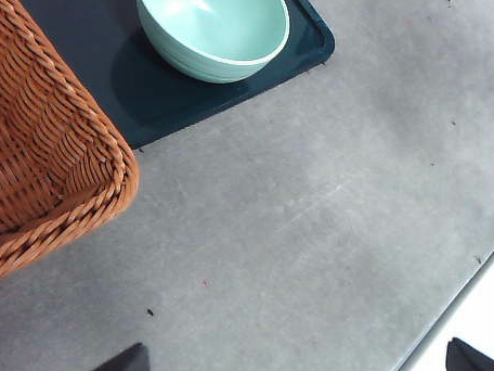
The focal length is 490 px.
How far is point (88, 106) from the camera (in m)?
0.292
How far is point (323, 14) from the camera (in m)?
0.517
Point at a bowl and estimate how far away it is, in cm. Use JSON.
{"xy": [218, 26], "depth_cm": 43.9}
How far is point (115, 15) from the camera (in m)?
0.398
